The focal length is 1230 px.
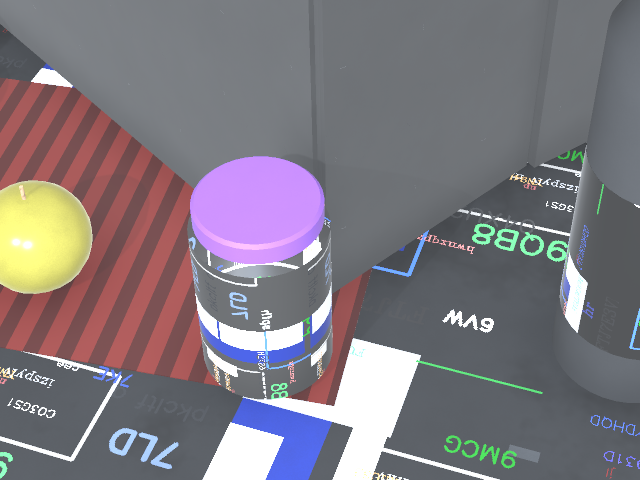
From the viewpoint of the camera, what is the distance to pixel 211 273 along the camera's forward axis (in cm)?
65.8

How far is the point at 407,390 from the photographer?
734 mm

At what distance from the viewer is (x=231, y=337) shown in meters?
0.69

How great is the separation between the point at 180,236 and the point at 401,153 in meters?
0.17

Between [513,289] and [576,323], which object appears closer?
[576,323]

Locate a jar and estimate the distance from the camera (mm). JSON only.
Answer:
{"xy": [262, 276], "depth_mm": 648}

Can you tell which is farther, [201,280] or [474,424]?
[474,424]

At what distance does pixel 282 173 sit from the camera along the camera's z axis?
0.68m

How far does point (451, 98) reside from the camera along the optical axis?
0.76m

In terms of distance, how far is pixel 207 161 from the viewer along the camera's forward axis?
32.27 inches

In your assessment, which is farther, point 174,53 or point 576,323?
point 174,53

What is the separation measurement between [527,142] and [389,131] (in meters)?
0.16

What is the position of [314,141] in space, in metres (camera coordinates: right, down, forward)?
(-0.003, -0.056, 0.698)

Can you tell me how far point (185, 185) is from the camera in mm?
862

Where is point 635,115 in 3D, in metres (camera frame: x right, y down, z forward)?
(0.150, -0.059, 0.587)

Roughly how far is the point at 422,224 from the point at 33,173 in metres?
0.28

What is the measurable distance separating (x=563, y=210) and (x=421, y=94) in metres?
0.16

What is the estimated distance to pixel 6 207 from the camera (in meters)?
0.76
